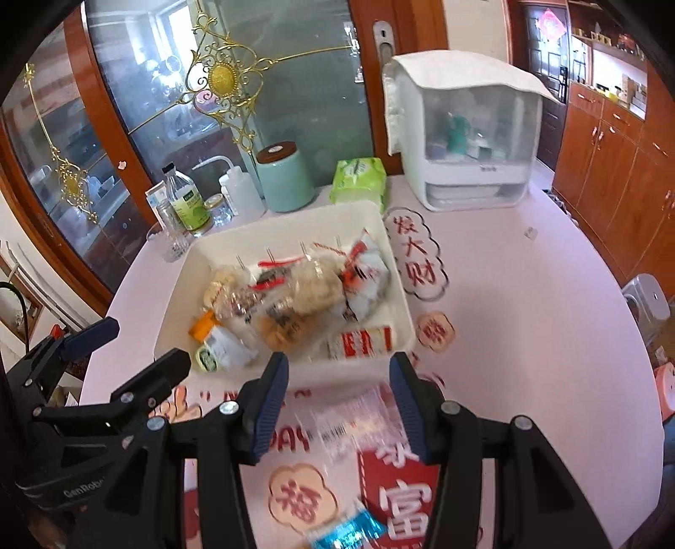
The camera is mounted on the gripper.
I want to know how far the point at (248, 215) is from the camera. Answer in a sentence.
The camera sees the point at (248, 215) at a depth of 54.9 centimetres.
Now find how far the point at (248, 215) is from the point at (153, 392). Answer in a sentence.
A string stretched from the point at (153, 392) to the point at (248, 215) would measure 52.3 centimetres.
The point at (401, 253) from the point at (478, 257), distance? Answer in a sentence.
The point at (401, 253) and the point at (478, 257) are 13.0 centimetres apart.
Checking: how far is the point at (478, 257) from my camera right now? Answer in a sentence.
The point at (478, 257) lies at roughly 37.8 centimetres from the camera.
